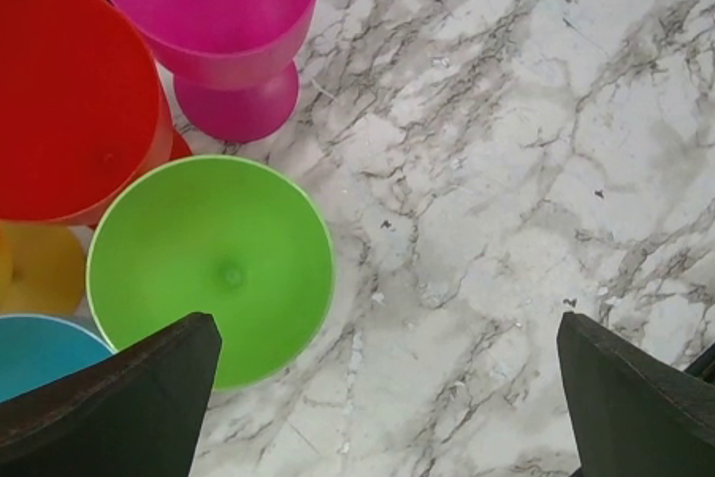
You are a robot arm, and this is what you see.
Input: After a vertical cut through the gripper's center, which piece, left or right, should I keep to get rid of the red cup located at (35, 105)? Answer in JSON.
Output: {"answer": "right"}
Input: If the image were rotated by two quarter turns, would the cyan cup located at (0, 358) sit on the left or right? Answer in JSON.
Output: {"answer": "right"}
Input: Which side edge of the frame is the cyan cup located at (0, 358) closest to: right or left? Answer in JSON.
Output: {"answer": "left"}
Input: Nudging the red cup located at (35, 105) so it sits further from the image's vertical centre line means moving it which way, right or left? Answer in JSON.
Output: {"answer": "left"}
